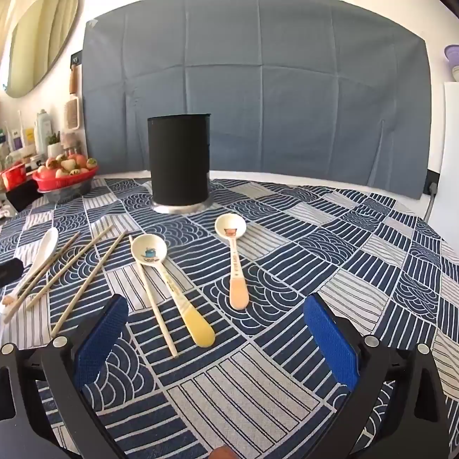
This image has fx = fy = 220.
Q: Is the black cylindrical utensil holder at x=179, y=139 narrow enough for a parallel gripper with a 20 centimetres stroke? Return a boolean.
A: True
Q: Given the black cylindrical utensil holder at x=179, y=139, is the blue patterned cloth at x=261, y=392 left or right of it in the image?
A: right
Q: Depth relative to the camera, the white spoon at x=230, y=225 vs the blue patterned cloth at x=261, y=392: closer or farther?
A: farther
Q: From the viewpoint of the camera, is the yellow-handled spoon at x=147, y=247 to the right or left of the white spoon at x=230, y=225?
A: left
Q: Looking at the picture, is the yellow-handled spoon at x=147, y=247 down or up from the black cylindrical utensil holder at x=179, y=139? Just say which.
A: down
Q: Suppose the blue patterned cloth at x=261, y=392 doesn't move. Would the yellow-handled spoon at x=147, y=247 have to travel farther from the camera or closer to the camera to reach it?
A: closer
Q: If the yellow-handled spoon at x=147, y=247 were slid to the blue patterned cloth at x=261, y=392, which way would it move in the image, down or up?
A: down
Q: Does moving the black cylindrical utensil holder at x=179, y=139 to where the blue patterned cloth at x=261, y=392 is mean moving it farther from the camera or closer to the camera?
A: closer
